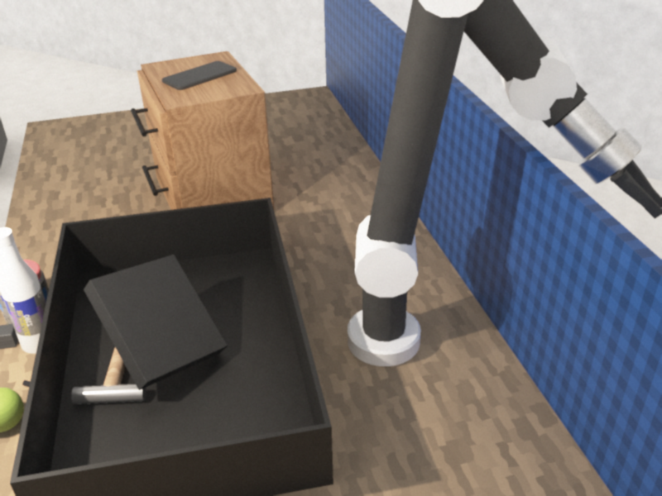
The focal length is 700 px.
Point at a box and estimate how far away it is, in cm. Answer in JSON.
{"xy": [155, 320], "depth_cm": 112.9}
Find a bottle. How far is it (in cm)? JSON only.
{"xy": [21, 293], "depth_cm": 114.5}
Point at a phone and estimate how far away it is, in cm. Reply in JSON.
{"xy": [199, 75], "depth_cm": 147.2}
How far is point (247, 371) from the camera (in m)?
1.165
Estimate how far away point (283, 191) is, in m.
1.656
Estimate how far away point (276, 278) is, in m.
1.374
